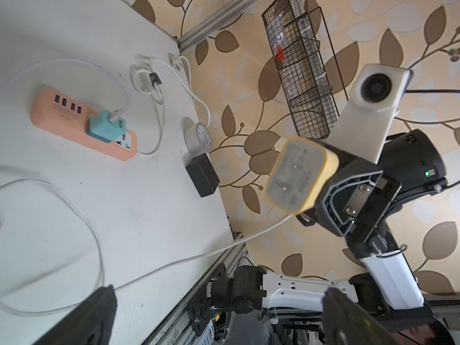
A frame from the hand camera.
Which way should I jog the tool to line it up with the yellow charger, left or right?
=> right
How far the fingers are from the peach power strip, in cm?
=> 34 centimeters
What vertical offset, in the gripper frame, lies between the yellow charger and the gripper's approach axis, in cm?
=> up: 3 centimeters
